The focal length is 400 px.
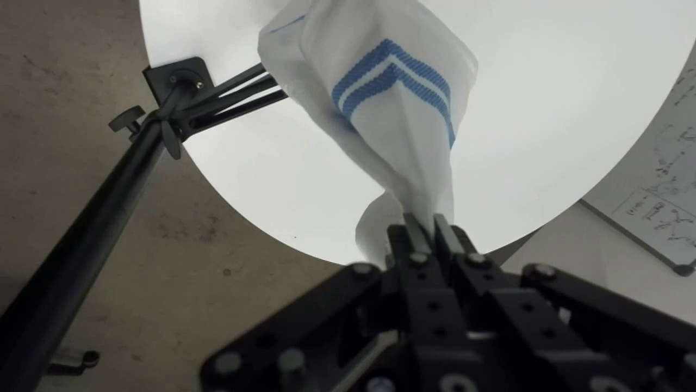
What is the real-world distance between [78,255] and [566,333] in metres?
0.25

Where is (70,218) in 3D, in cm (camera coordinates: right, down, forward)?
(-98.0, 7.2, 140.5)

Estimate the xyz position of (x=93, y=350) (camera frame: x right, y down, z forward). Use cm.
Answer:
(-110.8, 66.2, 173.1)

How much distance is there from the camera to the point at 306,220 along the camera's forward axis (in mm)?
744

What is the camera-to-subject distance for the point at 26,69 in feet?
3.83

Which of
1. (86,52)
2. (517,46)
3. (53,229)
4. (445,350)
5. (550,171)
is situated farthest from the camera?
(53,229)

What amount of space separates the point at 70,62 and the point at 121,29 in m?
0.18

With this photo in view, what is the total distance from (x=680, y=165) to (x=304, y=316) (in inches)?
61.31

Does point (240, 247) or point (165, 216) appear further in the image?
point (240, 247)

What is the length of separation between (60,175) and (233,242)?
0.62 meters

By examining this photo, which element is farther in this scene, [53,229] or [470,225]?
[53,229]

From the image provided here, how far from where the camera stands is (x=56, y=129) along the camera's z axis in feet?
4.13

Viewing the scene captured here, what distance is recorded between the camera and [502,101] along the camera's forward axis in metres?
0.69

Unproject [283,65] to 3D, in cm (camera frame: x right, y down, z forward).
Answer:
(-3.6, -7.3, 22.1)

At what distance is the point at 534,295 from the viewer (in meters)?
0.10

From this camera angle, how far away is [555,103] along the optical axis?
713mm

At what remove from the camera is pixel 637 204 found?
4.241 feet

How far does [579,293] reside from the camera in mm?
112

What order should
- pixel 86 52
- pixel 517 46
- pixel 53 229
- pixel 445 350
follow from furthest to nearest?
pixel 53 229, pixel 86 52, pixel 517 46, pixel 445 350

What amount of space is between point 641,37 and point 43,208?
1715 millimetres

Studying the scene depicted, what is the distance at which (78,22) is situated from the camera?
1138mm

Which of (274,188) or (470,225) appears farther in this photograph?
(470,225)

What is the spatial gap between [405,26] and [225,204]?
4.620 feet
